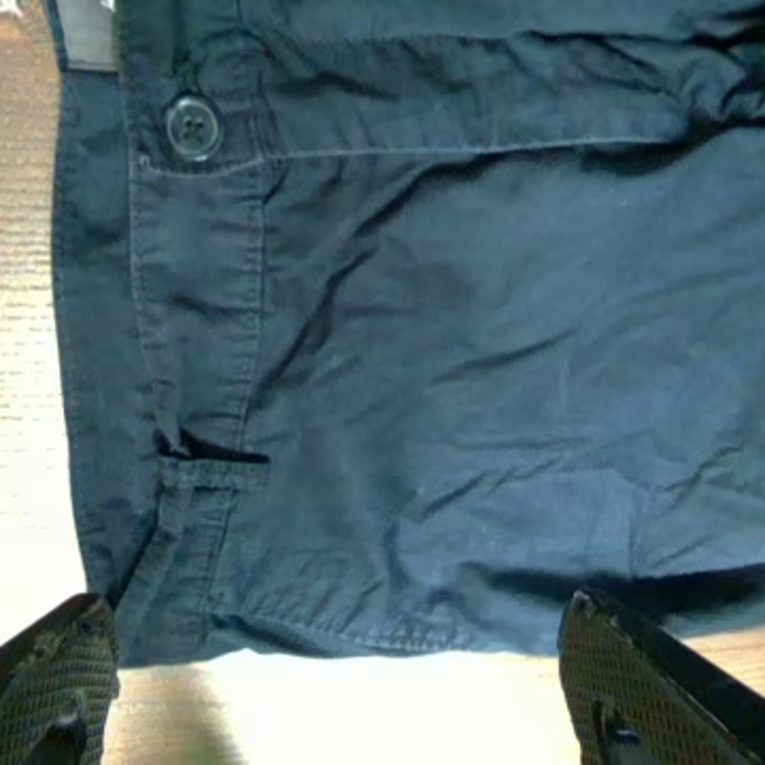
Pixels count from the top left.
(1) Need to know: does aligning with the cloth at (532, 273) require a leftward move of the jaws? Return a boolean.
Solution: false
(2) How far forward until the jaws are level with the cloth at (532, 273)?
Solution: about 0.173 m
